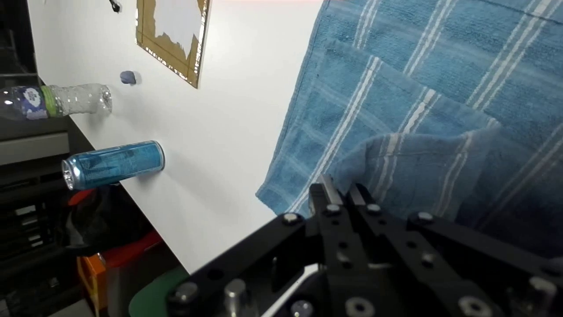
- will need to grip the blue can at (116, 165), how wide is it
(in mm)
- 66 mm wide.
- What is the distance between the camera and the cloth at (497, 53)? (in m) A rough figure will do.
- The camera is 0.22 m from the cloth at (497, 53).
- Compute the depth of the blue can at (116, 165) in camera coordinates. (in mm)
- 552 mm or so.
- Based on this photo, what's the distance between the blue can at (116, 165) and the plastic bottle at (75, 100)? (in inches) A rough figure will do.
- It's about 10 in.
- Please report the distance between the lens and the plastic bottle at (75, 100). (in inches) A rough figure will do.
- It's roughly 27 in from the lens.
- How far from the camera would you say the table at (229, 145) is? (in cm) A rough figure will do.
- Looks like 46 cm.
